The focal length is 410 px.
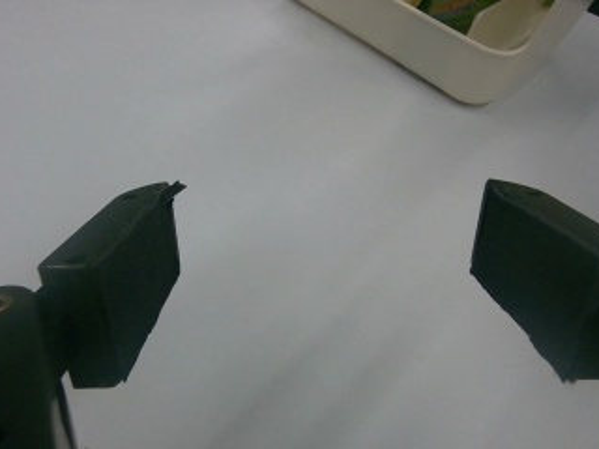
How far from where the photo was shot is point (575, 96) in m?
0.320

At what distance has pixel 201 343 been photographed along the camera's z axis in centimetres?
18.8

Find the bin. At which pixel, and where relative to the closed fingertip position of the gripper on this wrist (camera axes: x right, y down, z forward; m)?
[457, 64], offset (0.102, -0.104, 0.166)

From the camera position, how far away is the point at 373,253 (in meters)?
0.223

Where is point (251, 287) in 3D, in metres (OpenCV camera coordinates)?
(-0.024, 0.032, 0.206)

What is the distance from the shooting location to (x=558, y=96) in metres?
0.319

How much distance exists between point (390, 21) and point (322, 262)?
0.632 feet

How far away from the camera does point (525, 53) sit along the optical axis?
26.4 centimetres

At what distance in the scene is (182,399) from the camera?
0.174 m

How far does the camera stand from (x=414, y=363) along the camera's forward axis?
191 millimetres

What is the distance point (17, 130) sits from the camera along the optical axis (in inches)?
10.00

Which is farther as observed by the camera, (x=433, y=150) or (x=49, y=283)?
(x=433, y=150)

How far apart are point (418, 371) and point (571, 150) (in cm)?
20.6

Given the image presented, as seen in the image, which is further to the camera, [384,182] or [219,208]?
[384,182]

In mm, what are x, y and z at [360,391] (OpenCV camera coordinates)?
(27, 75, 182)

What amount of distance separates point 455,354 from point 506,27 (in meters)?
0.247

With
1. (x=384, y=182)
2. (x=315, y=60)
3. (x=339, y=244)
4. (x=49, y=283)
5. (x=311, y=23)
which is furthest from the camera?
(x=311, y=23)

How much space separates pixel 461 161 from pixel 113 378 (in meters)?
0.250
